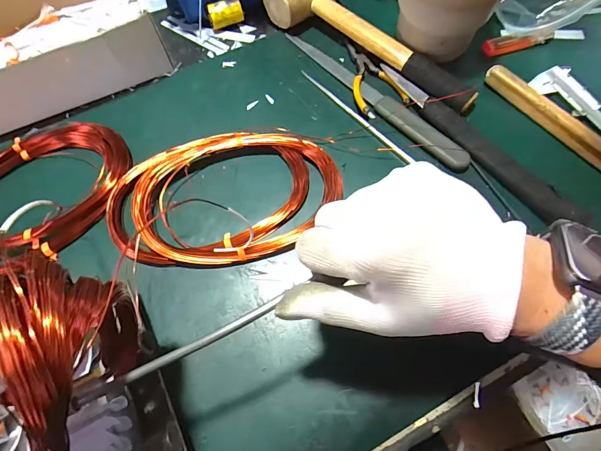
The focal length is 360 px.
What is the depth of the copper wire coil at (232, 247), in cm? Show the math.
Endpoints: (106, 225), (342, 178)
Actual span ≈ 24.7 cm
Apparent span = √((342 − 106)² + (225 − 178)²) = 241 px
Distance = focal length × actual span / apparent span = 360 × 24.7 / 241 = 36.9 cm
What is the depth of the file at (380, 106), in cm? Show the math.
Endpoints: (286, 35), (468, 167)
Actual span ≈ 26.4 cm
Apparent span = √((468 − 286)² + (167 − 35)²) = 225 px
Distance = focal length × actual span / apparent span = 360 × 26.4 / 225 = 42.2 cm
